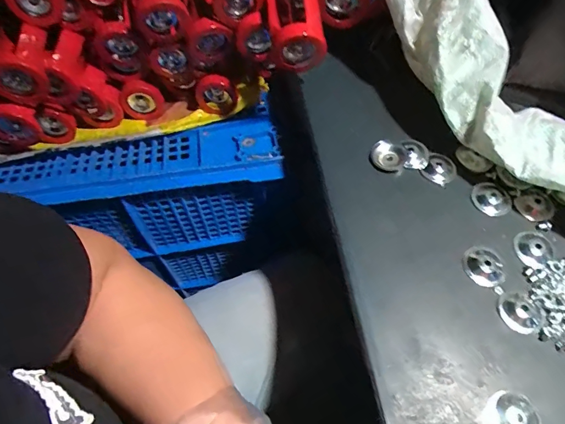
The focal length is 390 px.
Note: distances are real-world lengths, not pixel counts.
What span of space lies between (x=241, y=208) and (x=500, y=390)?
1.191 ft

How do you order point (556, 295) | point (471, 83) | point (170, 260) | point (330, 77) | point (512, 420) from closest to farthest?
point (512, 420), point (556, 295), point (471, 83), point (330, 77), point (170, 260)

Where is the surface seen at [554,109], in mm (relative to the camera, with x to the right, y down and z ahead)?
(272, -103, 390)

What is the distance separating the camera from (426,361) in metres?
0.278

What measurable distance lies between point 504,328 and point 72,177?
1.604 ft

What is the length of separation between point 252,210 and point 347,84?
238 millimetres

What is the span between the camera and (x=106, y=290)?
0.257 meters

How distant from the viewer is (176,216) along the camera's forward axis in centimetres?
52.1

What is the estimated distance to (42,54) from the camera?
1.553 feet

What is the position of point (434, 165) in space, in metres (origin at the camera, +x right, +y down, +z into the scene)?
(0.143, -0.044, 0.367)

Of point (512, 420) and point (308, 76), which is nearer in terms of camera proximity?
point (512, 420)

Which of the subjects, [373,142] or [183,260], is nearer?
[373,142]

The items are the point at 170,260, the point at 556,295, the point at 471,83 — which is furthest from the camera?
the point at 170,260

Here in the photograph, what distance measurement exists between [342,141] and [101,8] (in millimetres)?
354

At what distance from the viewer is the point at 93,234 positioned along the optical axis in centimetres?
28.4

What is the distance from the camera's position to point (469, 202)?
353mm

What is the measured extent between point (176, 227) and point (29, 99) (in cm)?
23.2

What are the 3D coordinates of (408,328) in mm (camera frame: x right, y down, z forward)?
(95, 87, 293)

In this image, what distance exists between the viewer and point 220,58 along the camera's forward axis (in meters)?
0.484

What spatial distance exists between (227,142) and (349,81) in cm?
18.8

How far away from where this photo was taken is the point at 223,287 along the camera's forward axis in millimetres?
510

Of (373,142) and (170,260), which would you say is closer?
(373,142)

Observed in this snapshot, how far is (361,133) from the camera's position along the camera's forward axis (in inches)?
14.55
